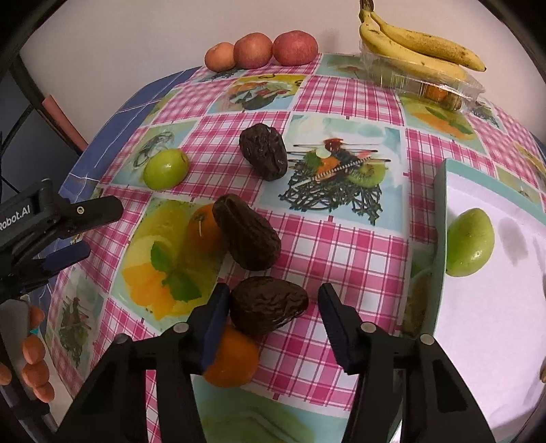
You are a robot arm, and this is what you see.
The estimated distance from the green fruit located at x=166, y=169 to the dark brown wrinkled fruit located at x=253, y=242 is 120 millimeters.
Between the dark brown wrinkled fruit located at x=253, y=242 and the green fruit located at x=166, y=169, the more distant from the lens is the green fruit.
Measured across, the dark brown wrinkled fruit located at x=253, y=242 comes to 25 millimeters.
